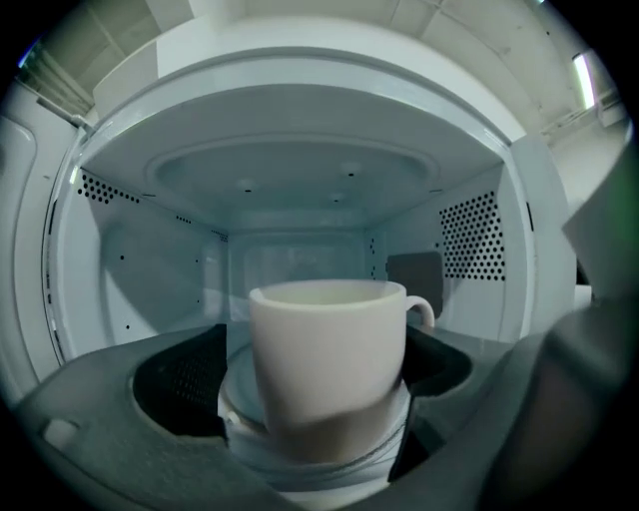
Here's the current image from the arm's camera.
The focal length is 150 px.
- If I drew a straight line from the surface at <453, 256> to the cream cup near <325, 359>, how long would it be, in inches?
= 5.4
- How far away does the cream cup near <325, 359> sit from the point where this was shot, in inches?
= 2.0
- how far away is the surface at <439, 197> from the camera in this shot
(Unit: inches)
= 4.7
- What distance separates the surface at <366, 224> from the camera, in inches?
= 10.0
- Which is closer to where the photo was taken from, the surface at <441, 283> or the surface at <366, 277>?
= surface at <441, 283>
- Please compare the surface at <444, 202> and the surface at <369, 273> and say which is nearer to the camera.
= surface at <444, 202>
